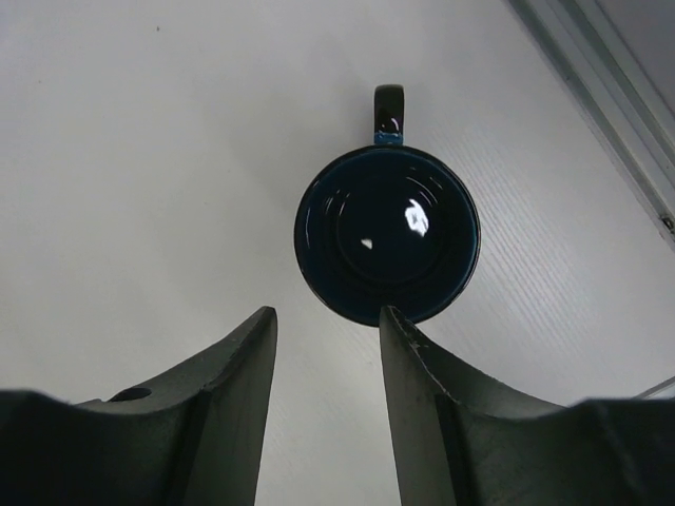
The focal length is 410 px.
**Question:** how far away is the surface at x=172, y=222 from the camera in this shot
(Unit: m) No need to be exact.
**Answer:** 0.31 metres

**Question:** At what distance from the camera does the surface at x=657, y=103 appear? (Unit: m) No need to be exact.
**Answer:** 0.25 metres

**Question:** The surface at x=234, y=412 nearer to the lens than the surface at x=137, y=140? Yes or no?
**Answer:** yes

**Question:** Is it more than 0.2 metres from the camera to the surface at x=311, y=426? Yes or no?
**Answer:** yes

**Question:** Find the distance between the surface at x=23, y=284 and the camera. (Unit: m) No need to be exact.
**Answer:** 0.34 metres

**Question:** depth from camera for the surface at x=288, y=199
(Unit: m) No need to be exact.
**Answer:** 0.29 metres

